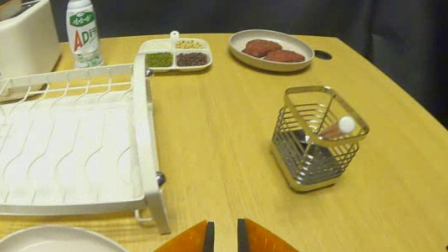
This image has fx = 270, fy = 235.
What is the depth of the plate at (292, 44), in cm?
62.7
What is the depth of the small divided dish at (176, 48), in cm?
58.8
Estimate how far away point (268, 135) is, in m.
0.372
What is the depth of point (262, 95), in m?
0.466
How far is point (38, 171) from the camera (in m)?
0.273
